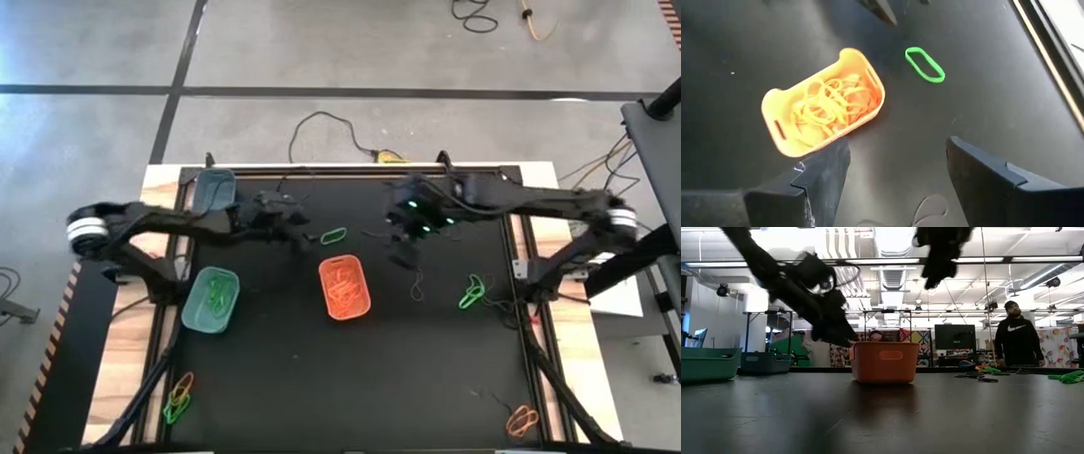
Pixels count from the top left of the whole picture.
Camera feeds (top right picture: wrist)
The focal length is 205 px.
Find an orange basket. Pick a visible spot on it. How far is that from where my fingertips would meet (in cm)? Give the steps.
Where the fingertips would meet: pixel (900, 147), depth: about 10.9 cm
Orange basket: pixel (826, 104), depth: about 31.3 cm
Ahead = object depth - fingertip depth = 31.3 - 10.9 = 20.4 cm
Right of the fingertips: about -9.3 cm
Down from the fingertips: about -3.2 cm
Distance = sqrt(ahead^2 + right^2 + down^2) = sqrt(20.4^2 + (-9.3)^2 + (-3.2)^2) = 22.6 cm
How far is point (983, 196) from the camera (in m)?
0.07
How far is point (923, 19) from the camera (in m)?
0.36
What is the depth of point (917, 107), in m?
0.33
